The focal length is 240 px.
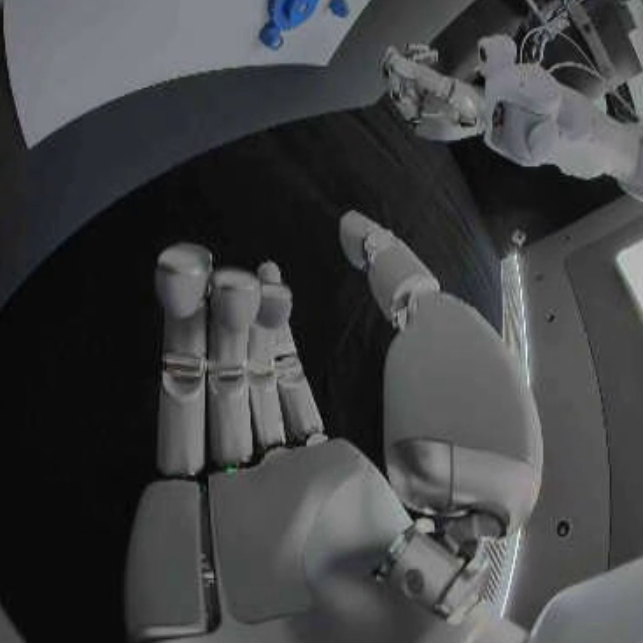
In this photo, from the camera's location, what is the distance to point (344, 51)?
28.9 cm

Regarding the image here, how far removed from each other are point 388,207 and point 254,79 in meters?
0.962

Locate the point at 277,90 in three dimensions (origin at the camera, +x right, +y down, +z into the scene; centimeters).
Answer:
(-6.5, -26.3, 27.1)

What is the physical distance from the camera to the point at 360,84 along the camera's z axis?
1.443 feet

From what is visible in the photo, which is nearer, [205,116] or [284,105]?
[205,116]

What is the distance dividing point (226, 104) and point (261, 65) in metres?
0.056

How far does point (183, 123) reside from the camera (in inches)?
7.68

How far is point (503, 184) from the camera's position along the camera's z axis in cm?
199.0

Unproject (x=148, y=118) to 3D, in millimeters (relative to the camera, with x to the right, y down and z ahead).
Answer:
(-165, -149, 154)

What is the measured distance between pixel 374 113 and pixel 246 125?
1216 millimetres

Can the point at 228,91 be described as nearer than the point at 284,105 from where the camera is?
Yes

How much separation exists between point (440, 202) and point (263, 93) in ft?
5.374

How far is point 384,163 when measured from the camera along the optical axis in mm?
1117

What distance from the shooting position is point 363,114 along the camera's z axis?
1.073 m

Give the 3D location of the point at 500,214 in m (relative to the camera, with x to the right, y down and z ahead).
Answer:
(2.111, -0.988, 2.195)

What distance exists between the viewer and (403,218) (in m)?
1.148

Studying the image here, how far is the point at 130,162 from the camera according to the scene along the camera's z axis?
174 millimetres

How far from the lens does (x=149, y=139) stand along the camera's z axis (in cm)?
17.5

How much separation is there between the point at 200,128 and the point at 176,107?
2.16 inches

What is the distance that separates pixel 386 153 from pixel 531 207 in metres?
2.227
